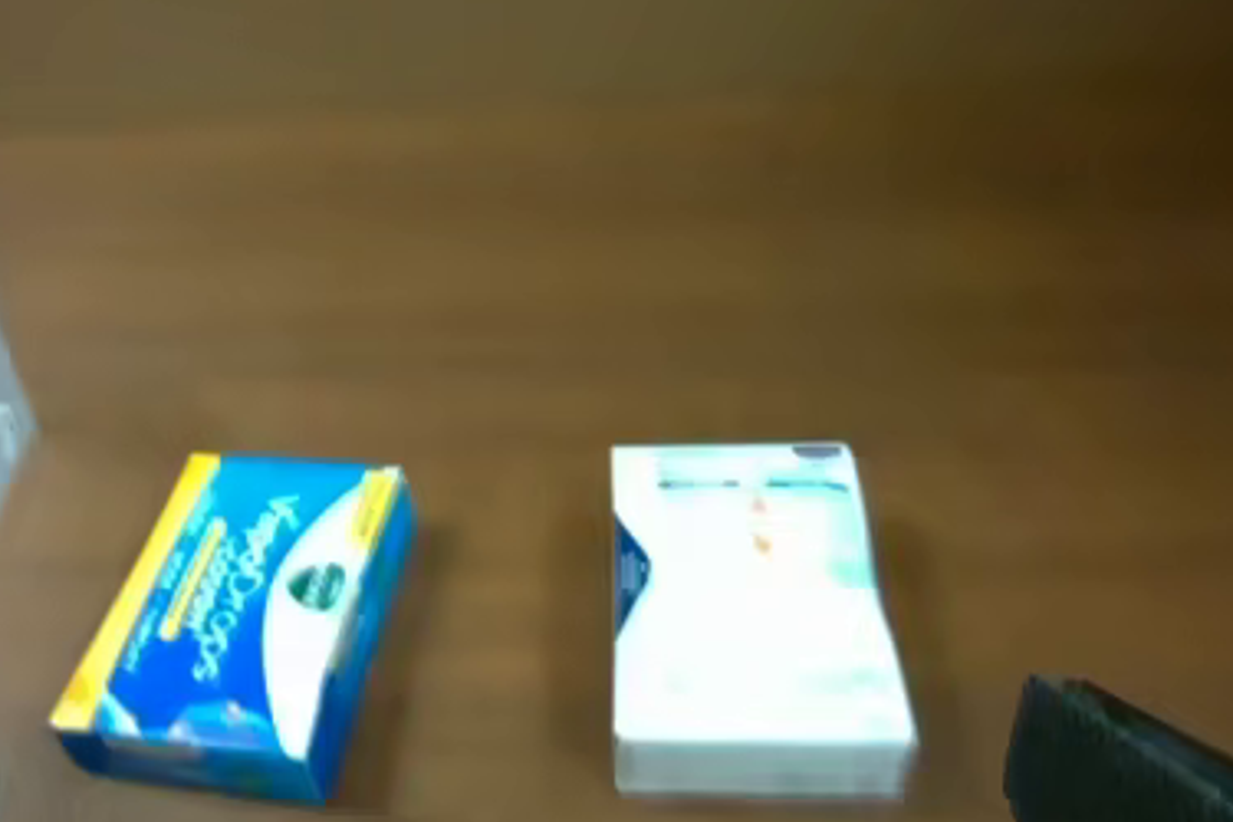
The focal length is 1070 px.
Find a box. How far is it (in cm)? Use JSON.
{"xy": [212, 698], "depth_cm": 31.4}
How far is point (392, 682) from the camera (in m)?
0.344
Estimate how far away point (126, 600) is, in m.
0.346
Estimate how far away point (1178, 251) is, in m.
0.483
